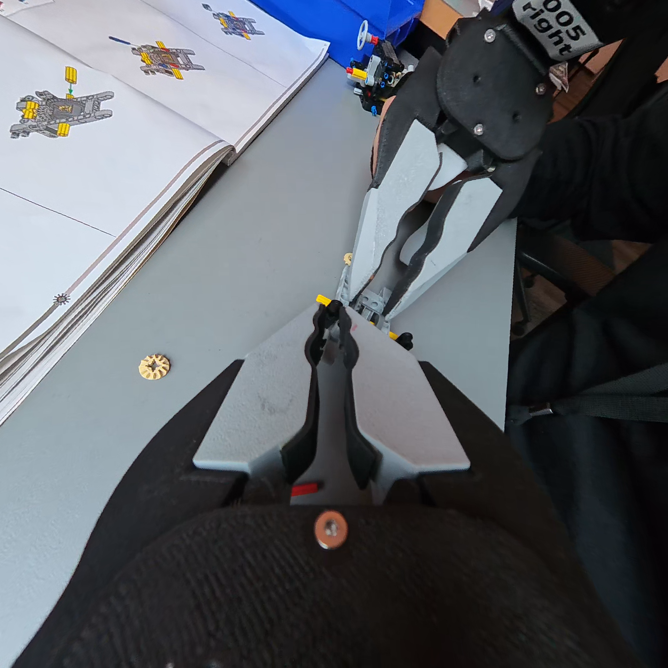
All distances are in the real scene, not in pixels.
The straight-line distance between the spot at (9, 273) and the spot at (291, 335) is 5 inches.
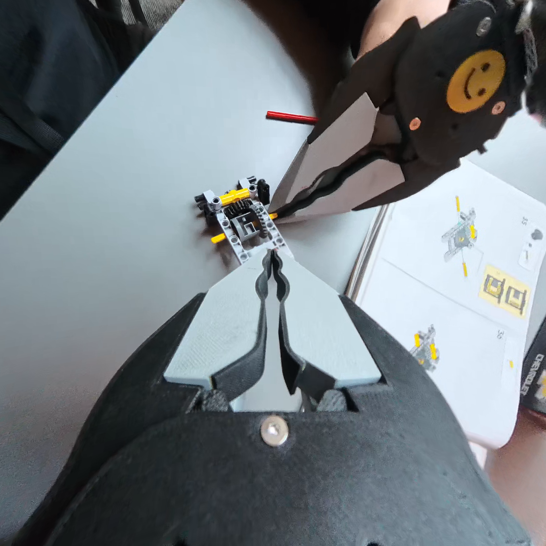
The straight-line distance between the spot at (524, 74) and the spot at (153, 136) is 10 inches.
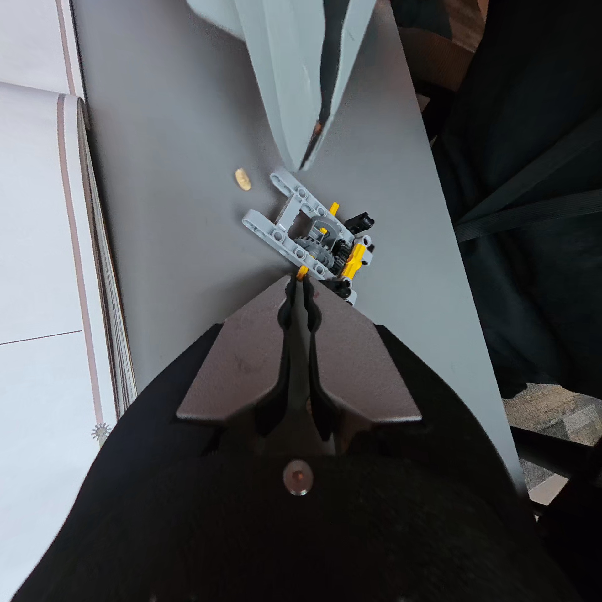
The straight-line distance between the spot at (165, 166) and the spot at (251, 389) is 6 inches.
